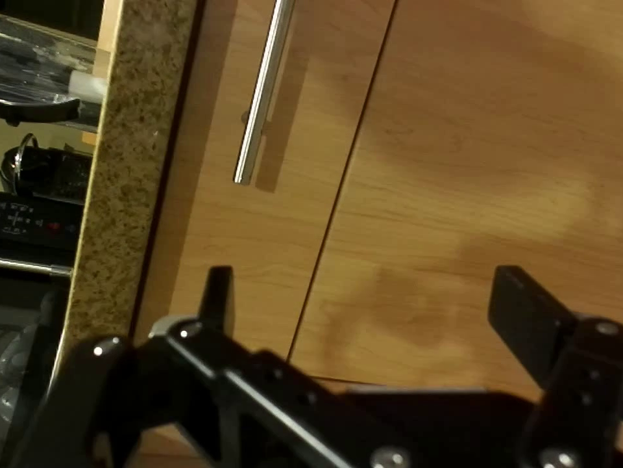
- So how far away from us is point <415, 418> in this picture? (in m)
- 0.090 metres.
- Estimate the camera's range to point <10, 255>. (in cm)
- It's roughly 67.4 centimetres from the lens.
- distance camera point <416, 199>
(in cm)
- I'd estimate 37.3 centimetres.
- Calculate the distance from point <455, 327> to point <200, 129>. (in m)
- Looks like 0.268 metres.
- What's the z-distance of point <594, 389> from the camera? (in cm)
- Approximately 9.3 centimetres.
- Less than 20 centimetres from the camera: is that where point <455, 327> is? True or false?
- false
